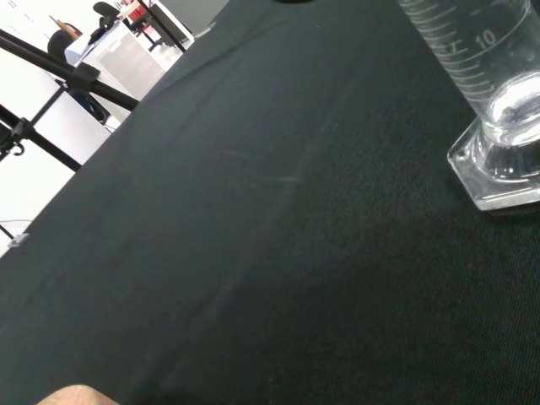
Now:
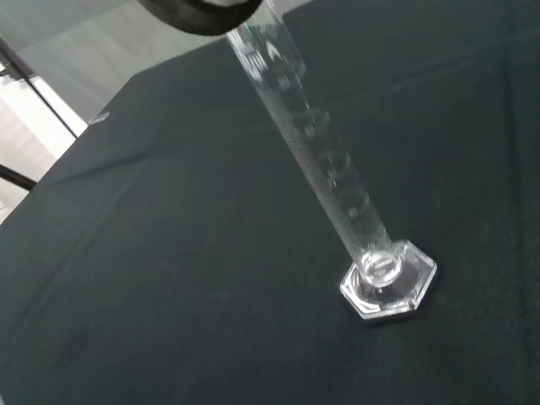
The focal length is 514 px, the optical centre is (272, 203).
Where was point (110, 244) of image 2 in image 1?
[184, 143]
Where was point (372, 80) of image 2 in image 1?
out of view
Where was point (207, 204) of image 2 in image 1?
[293, 76]
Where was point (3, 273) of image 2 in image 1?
[89, 189]
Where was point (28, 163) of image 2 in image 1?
hidden
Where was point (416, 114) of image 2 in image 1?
out of view
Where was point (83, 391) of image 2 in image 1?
[111, 311]
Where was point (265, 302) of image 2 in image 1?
[350, 180]
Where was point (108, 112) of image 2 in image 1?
[214, 22]
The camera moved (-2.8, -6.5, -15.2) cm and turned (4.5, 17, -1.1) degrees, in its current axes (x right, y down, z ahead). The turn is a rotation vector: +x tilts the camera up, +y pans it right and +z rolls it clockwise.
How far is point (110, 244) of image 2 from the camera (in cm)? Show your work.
Same point in image 1: (184, 143)
Lens distortion: small
Corrected for the turn = (184, 143) rotated by (-4.5, -17, 1.1) degrees = (15, 176)
Shift in x = 15 - 110 = -95 px
Pixels from centre = 15 - 272 = -257 px
Depth = (focal length * move right - pixels from centre * move ahead) / shift = (514 * (-2.8) - (-257) * (-15.2)) / (-95) = (-1439.2 - 3906.4) / (-95) = -5345.6 / (-95) = 56.3 cm
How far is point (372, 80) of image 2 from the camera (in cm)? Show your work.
Same point in image 1: out of view, so can't triangulate
Depth by eye: about 54.6 cm
